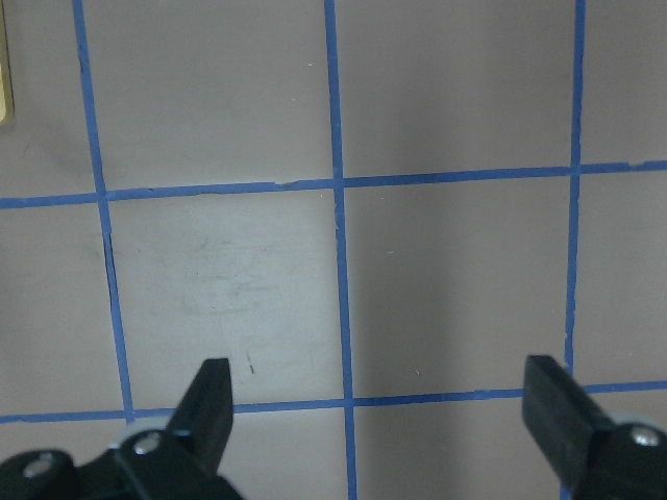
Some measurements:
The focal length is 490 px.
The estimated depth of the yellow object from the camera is 47.3 centimetres.
